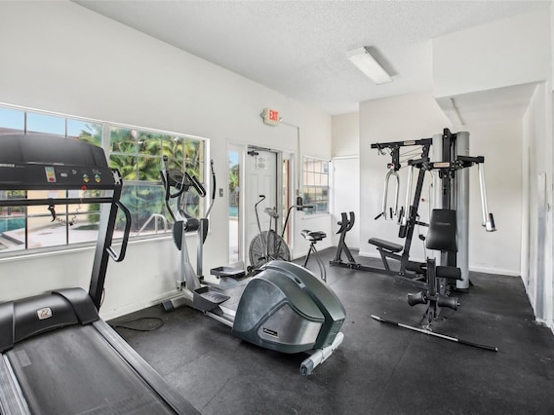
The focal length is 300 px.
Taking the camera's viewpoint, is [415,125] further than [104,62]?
Yes

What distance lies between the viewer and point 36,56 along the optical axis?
2.60 metres

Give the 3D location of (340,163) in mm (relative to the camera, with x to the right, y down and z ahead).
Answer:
(1493, -1046, 7202)

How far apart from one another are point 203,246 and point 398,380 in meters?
2.75

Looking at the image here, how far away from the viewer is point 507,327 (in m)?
3.11

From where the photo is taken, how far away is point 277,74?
184 inches

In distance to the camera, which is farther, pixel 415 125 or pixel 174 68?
pixel 415 125

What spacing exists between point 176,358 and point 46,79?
2701 millimetres

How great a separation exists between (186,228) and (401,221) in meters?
2.74

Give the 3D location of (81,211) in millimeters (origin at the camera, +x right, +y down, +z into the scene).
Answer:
(-2027, 45, 3076)

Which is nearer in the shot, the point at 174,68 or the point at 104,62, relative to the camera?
the point at 104,62

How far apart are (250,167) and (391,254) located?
2.61 metres

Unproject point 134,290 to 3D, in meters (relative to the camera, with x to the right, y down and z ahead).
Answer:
(-1.61, 0.94, 3.36)

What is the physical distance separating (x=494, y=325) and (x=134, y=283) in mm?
3837

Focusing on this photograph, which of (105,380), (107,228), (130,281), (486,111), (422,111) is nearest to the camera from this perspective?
(105,380)

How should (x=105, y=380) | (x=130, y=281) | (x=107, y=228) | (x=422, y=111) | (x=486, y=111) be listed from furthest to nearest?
(x=422, y=111)
(x=486, y=111)
(x=130, y=281)
(x=107, y=228)
(x=105, y=380)

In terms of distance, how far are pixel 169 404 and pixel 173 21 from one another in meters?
3.47

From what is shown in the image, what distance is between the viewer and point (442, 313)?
345 cm

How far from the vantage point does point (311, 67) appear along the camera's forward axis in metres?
4.45

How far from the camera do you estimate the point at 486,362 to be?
248 centimetres

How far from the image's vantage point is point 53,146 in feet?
7.35

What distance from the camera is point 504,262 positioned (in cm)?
501

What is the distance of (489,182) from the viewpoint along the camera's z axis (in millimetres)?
5055
